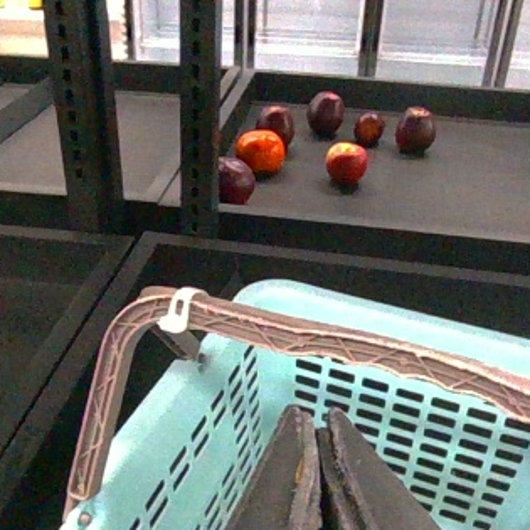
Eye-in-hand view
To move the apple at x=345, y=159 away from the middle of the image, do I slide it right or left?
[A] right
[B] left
A

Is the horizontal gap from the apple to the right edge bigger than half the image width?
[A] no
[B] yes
A

